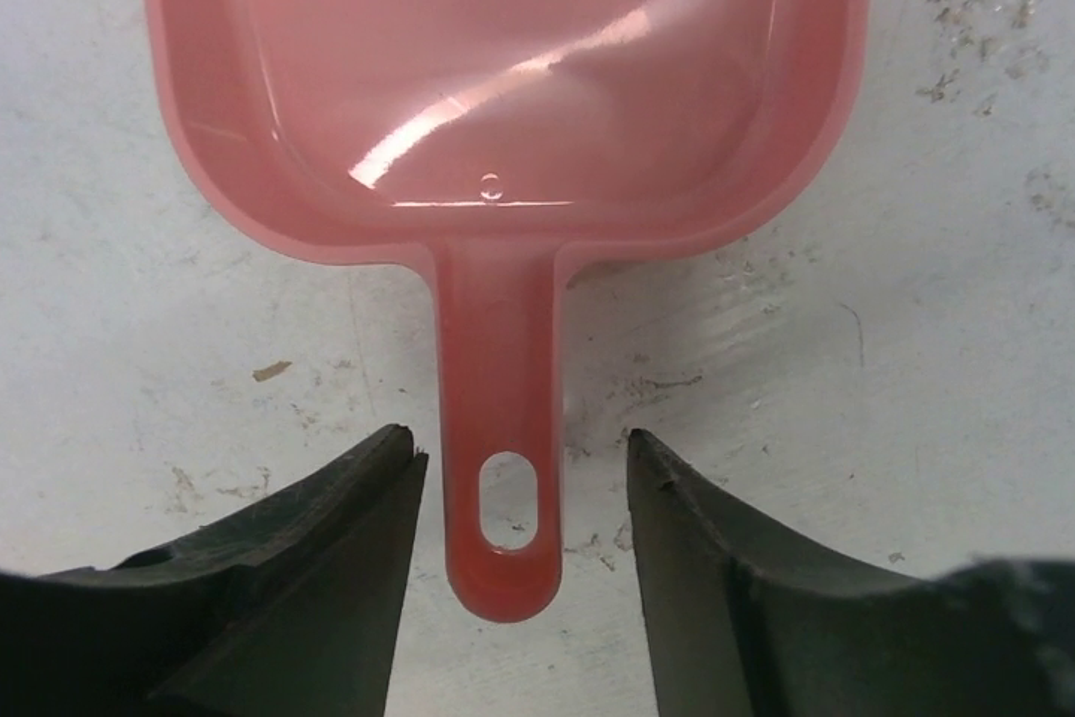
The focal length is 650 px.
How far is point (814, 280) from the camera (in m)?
0.158
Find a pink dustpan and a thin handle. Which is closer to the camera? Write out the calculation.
Pink dustpan: at (490, 142), depth ≈ 15.4 cm
Thin handle: at (494, 284), depth ≈ 13.3 cm
Depths: 13.3 < 15.4
Answer: thin handle
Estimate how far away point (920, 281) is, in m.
0.156
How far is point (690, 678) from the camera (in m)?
0.077
